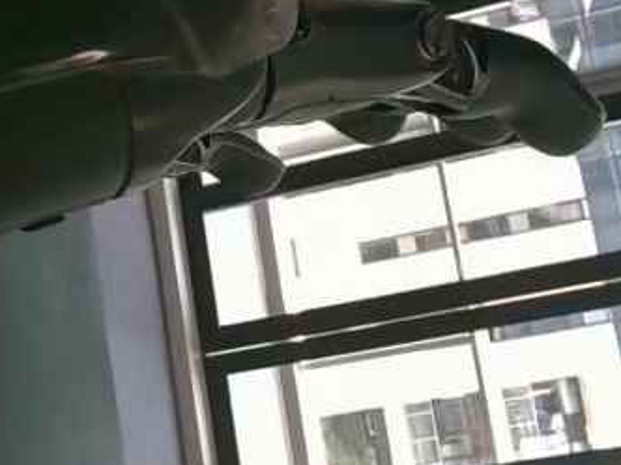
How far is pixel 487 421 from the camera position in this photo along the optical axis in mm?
2918

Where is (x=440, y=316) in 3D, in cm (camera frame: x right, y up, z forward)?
(48.6, -32.0, 303.3)

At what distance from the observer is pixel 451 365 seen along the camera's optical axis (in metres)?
3.006

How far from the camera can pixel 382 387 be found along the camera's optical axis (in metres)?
3.079

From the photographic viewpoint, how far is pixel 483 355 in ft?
9.753

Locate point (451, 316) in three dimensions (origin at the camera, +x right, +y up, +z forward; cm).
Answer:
(52.5, -31.8, 301.6)

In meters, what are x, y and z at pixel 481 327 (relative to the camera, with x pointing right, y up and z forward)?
(0.630, -0.356, 2.982)

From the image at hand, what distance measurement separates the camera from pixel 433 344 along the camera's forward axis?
3041 mm

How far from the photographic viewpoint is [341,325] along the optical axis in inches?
123.73

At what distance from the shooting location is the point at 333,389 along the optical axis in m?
3.143

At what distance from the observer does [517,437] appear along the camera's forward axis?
9.423ft

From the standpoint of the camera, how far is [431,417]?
2.992 m
